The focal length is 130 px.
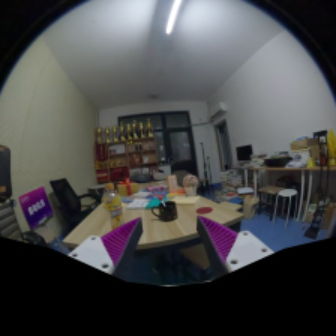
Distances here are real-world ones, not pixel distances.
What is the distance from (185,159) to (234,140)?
1.659 m

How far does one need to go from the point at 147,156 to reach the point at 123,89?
1.997 metres

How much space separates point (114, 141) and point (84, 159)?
3.429 ft

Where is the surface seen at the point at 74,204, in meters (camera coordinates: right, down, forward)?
(-1.291, 0.512, 1.402)

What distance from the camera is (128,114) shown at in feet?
12.349

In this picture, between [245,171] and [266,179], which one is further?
[245,171]

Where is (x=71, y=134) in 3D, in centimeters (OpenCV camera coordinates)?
(-193.2, -66.3, 201.5)

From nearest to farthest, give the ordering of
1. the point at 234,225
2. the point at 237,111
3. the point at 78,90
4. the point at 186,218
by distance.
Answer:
the point at 234,225, the point at 186,218, the point at 78,90, the point at 237,111

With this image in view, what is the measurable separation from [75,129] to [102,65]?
1.463 meters

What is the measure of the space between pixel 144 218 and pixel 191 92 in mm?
3852

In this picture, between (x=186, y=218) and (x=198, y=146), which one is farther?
(x=198, y=146)

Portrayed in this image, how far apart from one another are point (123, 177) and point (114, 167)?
39.5cm

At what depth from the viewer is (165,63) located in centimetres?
206.9

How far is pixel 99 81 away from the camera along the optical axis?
84.57 inches

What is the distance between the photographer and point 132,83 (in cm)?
259.7

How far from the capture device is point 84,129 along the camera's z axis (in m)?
2.674

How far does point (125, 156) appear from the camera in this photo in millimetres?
3614

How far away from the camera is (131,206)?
827 mm

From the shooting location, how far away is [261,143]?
211.2cm

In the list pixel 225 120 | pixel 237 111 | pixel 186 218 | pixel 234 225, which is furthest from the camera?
pixel 225 120

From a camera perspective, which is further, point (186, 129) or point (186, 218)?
point (186, 129)

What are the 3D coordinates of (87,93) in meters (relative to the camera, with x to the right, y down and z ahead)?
(-2.014, -1.846, 2.414)

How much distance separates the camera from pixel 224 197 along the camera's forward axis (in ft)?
7.267
